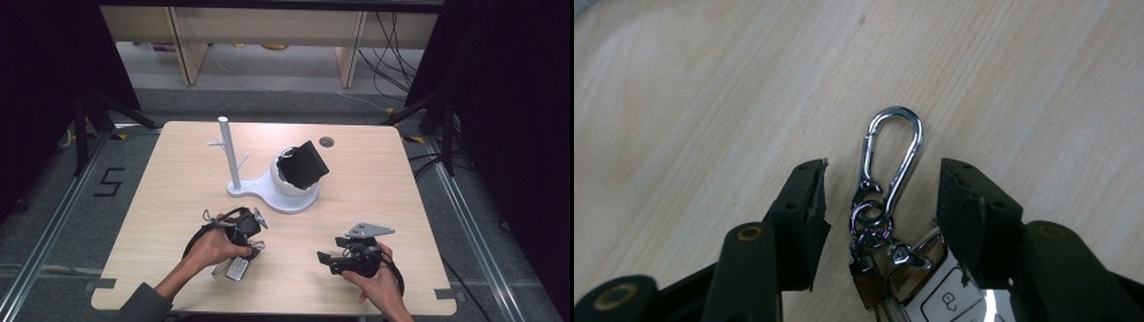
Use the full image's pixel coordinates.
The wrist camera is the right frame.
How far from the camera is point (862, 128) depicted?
118 millimetres

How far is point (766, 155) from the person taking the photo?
11.9cm

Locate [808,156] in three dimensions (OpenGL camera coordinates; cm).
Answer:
(-2.0, 0.2, -11.9)

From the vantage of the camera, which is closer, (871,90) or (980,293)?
(980,293)

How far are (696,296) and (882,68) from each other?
9.8cm

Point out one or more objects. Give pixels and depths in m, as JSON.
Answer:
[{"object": "silver carabiner clip", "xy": [894, 152], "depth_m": 0.117}, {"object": "white-and-chrome car key fob", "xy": [949, 302], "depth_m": 0.097}, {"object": "wooden table", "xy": [696, 101], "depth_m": 0.122}]

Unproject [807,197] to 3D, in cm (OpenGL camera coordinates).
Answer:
(-1.3, -1.0, -7.6)

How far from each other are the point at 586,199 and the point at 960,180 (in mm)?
150

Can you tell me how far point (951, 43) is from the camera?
117 millimetres

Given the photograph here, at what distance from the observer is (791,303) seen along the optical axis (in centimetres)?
11.7

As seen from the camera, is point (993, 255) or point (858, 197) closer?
point (993, 255)

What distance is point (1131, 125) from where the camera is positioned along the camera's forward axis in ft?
0.37

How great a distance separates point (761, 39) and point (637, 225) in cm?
9.4

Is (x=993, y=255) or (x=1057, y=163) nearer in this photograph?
(x=993, y=255)

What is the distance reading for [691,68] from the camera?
12.3cm

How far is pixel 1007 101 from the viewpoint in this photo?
0.377ft

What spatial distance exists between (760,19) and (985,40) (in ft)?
0.31

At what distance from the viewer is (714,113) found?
0.398 ft
